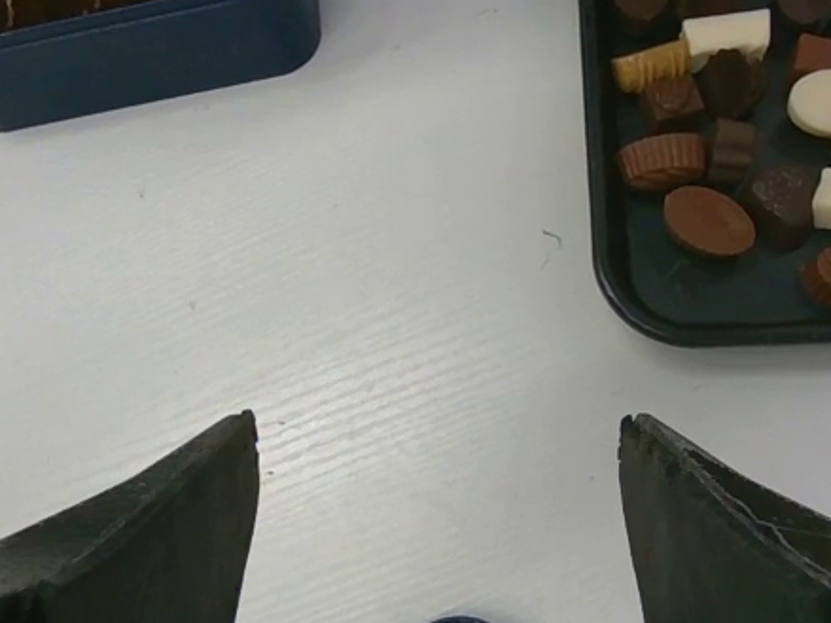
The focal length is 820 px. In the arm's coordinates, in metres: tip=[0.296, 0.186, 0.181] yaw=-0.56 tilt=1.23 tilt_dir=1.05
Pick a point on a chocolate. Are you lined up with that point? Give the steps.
Chocolate: pixel (707, 222)
Going straight down, the gripper lands at: (493, 532)
Offset right in the picture: about 0.088 m
Offset up in the picture: about 0.115 m
Picture right, in the arm's axes = (cos(yaw), sin(yaw)) = (cos(-0.56), sin(-0.56)) = (0.847, -0.531)
Picture up, in the arm's axes = (-sin(yaw), cos(yaw)) = (0.531, 0.847)
Move = offset right * picture right + offset up * picture up = 0.088 * (0.847, -0.531) + 0.115 * (0.531, 0.847) = (0.136, 0.051) m
New position = tip + move = (0.296, 0.186) + (0.136, 0.051) = (0.432, 0.237) m
Length of the move = sqrt(0.136^2 + 0.051^2) = 0.145 m
Lined up (within 0.02 m)? 0.145 >= 0.02, so no
